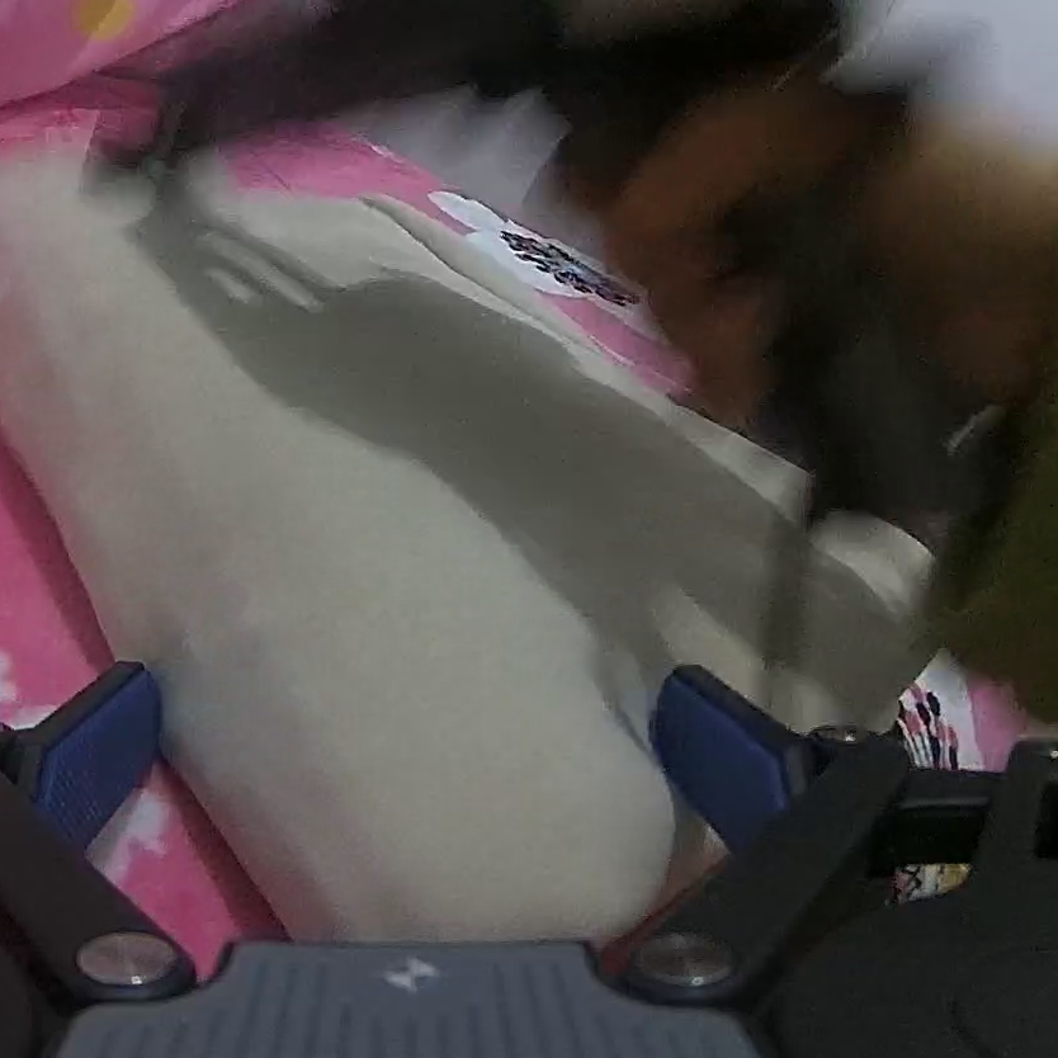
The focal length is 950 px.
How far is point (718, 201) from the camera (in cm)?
16.0
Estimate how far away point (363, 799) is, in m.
0.127
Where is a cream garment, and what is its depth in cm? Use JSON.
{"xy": [410, 553], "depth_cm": 15.6}
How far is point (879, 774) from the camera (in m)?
0.087
